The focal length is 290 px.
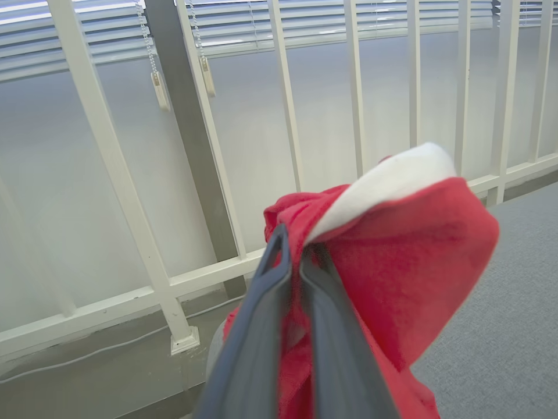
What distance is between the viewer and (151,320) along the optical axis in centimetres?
77.9

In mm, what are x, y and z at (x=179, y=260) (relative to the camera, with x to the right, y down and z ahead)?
(-321, 166, 924)

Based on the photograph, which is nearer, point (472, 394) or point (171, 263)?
point (472, 394)

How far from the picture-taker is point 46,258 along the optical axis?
0.608 metres

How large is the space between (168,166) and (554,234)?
2.857 feet

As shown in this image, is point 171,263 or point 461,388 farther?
point 171,263

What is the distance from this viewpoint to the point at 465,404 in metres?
0.206

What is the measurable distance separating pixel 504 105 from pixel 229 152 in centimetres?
95.9

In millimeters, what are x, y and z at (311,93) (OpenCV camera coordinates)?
(103, -367, 900)

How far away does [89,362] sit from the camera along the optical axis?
2.225ft

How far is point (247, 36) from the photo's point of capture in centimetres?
75.0

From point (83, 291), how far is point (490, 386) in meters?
1.001

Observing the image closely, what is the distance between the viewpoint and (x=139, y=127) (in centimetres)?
79.6

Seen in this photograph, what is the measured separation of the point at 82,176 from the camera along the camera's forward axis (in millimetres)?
781

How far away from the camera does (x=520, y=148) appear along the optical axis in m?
1.184

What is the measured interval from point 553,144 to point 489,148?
44.7 cm

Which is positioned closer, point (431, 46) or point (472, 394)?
point (472, 394)
